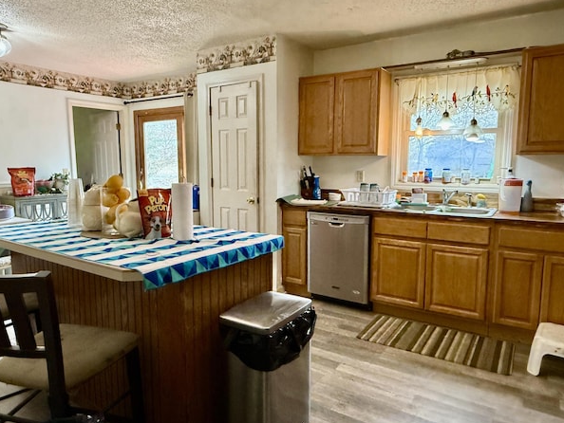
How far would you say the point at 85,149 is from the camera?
6313mm

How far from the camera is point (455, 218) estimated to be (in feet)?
9.65

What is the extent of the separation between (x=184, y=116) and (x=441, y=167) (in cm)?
326

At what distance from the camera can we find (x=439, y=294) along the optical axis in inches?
121

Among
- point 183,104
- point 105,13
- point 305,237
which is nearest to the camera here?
point 105,13

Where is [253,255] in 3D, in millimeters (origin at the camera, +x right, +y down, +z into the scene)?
(-125, 197, 1747)

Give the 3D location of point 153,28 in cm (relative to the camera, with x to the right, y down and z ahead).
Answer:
(-114, -162, 346)

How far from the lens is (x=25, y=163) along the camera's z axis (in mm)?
4789

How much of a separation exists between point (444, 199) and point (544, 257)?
1008 mm

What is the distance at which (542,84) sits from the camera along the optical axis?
9.57 feet

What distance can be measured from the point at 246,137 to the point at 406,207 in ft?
5.62

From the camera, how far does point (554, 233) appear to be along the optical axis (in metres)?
2.62

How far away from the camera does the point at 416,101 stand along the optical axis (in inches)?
146

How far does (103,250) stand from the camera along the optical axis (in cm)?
159

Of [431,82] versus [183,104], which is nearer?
[431,82]

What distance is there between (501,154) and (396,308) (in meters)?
1.64

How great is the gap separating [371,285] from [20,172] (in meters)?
4.08

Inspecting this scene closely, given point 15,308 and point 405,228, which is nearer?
point 15,308

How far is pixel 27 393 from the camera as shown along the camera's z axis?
2.23m

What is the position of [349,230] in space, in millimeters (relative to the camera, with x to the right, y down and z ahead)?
(590, 169, 3392)

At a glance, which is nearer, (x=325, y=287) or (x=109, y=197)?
(x=109, y=197)

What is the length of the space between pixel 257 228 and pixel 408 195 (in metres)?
1.53

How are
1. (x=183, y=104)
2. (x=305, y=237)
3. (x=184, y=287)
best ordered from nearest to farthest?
(x=184, y=287) < (x=305, y=237) < (x=183, y=104)
